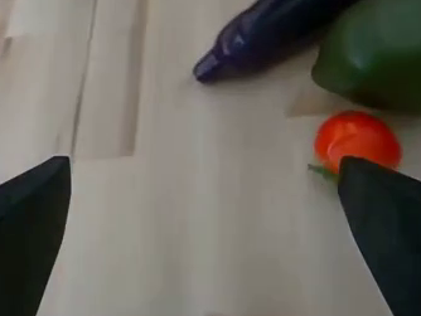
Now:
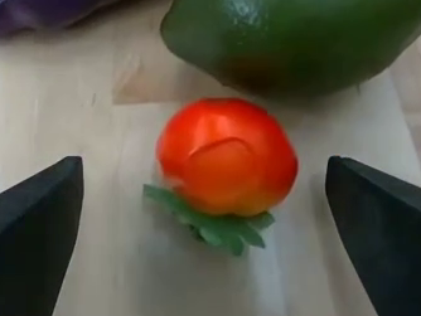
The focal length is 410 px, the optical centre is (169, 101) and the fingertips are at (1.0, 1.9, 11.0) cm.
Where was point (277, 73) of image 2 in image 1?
[384, 97]
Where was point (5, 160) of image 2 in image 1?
[227, 151]
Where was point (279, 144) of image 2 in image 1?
[387, 138]
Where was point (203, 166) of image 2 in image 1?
[340, 152]
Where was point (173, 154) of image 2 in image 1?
[322, 146]
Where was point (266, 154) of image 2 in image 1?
[378, 144]
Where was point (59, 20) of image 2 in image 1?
[251, 69]
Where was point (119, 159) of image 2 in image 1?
[291, 149]
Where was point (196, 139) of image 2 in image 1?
[334, 137]
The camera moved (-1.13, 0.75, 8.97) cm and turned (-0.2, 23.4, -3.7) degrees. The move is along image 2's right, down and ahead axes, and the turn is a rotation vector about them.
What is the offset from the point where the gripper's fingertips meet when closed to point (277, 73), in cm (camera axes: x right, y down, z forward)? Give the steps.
In image 1: (384, 97)
Lens distortion: small
Corrected for the turn = (384, 97) rotated by (0.2, -23.4, 3.7) degrees = (200, 103)
Disparity in x = 200 − 277 = -77 px
Pixels from centre = 200 − 169 = 31 px
Depth = (focal length × move right − pixels from centre × move ahead) / disparity = (410 × (-1.13) − 31 × 8.97) / (-77) = (-463.3 − 278.07) / (-77) = -741.37 / (-77) = 9.6 cm
Right of the camera = (x − centre x) × depth / focal length = (277 − 169) × 9.6 / 410 = 2.5 cm
Down from the camera = (y − centre y) × depth / focal length = (73 − 101) × 9.6 / 410 = -0.7 cm
Offset = (right, down, depth) − fingertips = (2.5, -0.7, 9.6) − (1.0, 1.9, 11.0) = (1.5, -2.6, -1.4) cm
If I closed now, would that point be between the fingertips? no
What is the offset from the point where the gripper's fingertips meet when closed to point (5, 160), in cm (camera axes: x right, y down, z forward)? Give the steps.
In image 1: (227, 151)
Lens distortion: small
Corrected for the turn = (227, 151) rotated by (0.2, -23.4, 3.7) degrees = (53, 149)
Disparity in x = 53 − 5 = 48 px
Pixels from centre = 53 − 169 = -116 px
Depth = (focal length × move right − pixels from centre × move ahead) / disparity = (410 × (-1.13) − (-116) × 8.97) / 48 = (-463.3 − (-1040.52)) / 48 = 577.22 / 48 = 12.0 cm
Right of the camera = (x − centre x) × depth / focal length = (5 − 169) × 12.0 / 410 = -4.8 cm
Down from the camera = (y − centre y) × depth / focal length = (160 − 101) × 12.0 / 410 = 1.7 cm
Offset = (right, down, depth) − fingertips = (-4.8, 1.7, 12.0) − (1.0, 1.9, 11.0) = (-5.8, -0.2, 1.0) cm
If I closed now, would that point be between the fingertips? no
